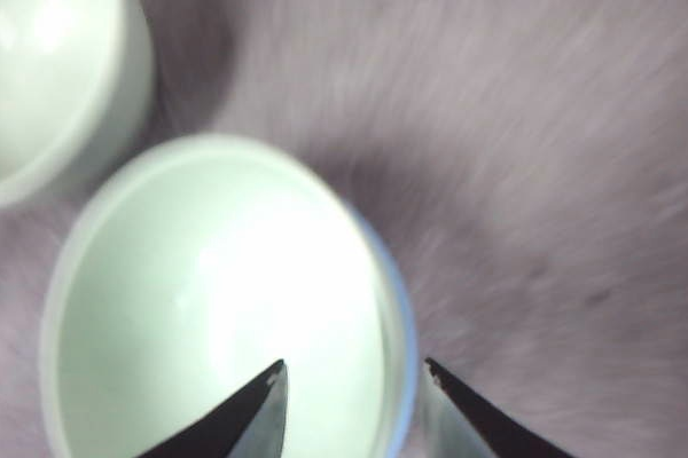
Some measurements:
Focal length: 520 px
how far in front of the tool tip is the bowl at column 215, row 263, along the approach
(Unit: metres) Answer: Estimated 0.095 m.
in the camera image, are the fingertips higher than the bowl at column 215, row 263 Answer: No.
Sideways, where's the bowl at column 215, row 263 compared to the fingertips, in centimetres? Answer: 6.0 cm to the left, roughly.
